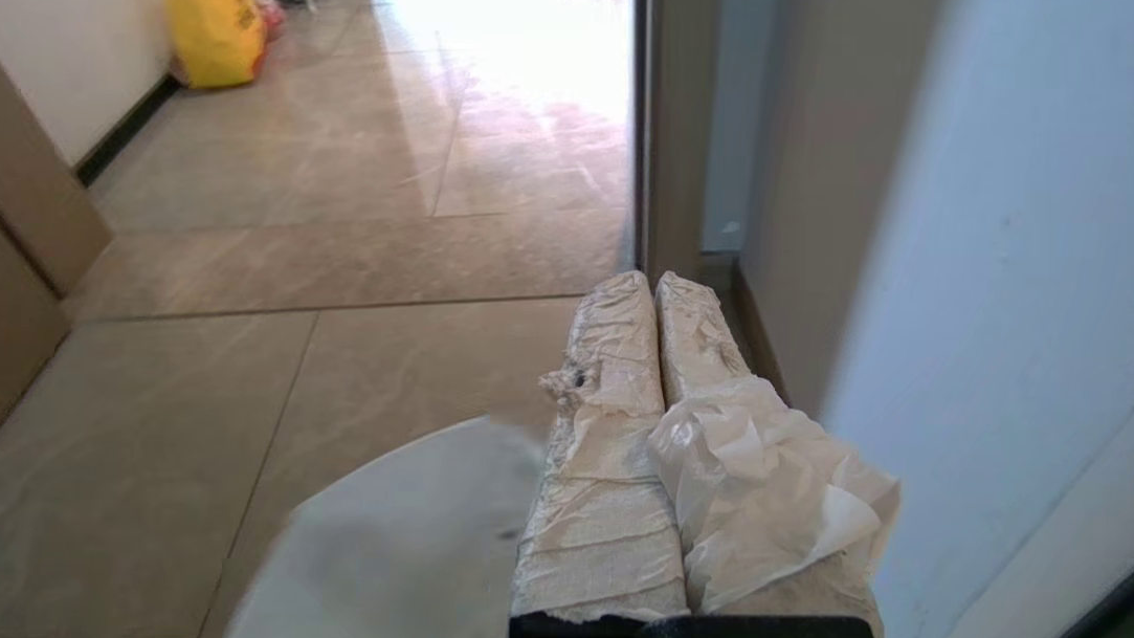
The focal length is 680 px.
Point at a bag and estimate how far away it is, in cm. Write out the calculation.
Location: (216, 24)
Edge pixels: (173, 39), (260, 18)
Size in pixels = √((260 − 173)² + (39 − 18)²) = 89 px
Physical size ≈ 22.8 cm
Distance = focal length × physical size ÷ size in pixels = 680 × 22.8 ÷ 89 = 174.2 cm
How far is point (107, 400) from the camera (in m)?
1.002
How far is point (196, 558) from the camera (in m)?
0.815
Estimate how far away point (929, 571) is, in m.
0.537
